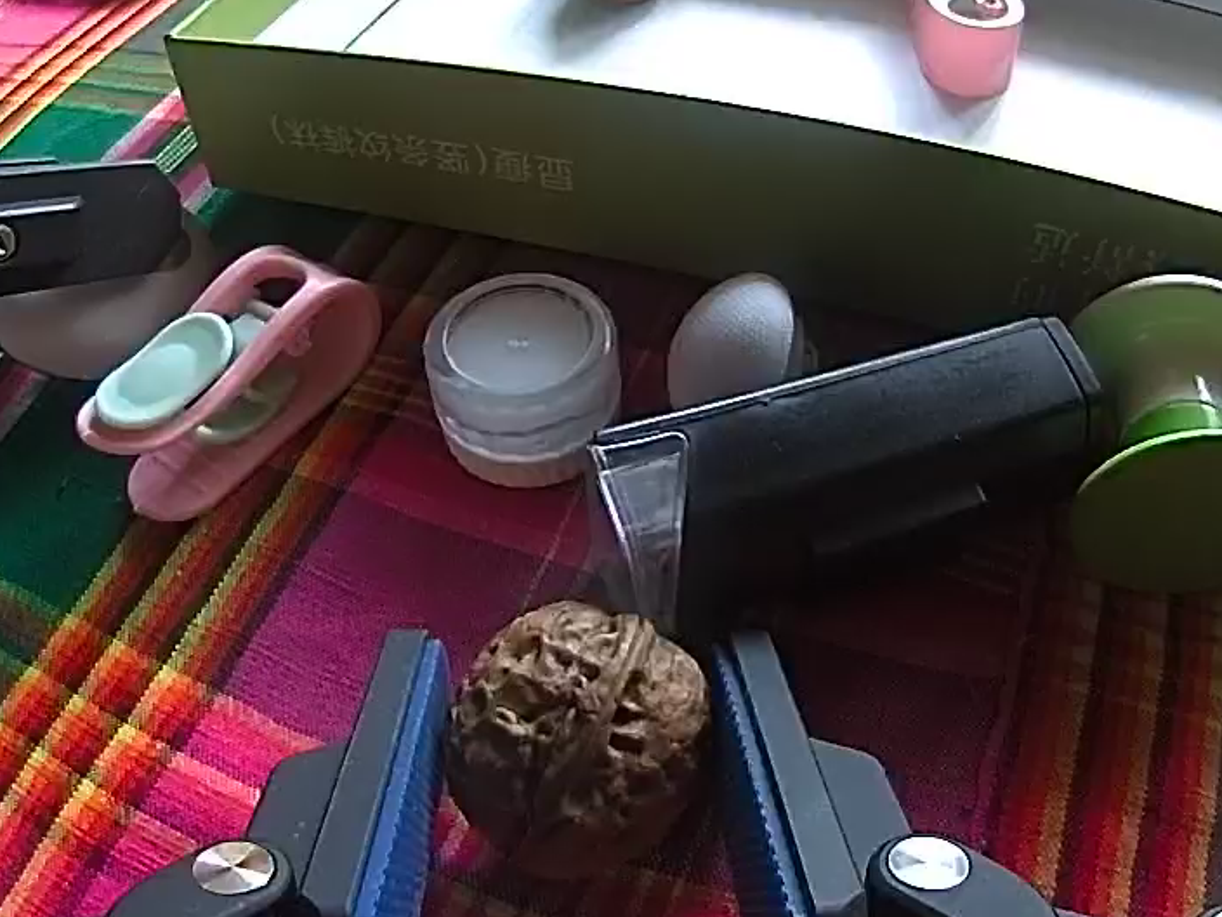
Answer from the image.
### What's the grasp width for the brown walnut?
The width across the brown walnut works out to 3 centimetres.

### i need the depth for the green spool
The green spool lies at roughly 11 centimetres from the camera.

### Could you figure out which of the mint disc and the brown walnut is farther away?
Seen from the camera, of the mint disc and the brown walnut the further one is the mint disc.

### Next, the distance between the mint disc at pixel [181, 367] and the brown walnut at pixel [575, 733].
The Euclidean distance from the mint disc to the brown walnut measures 8 centimetres.

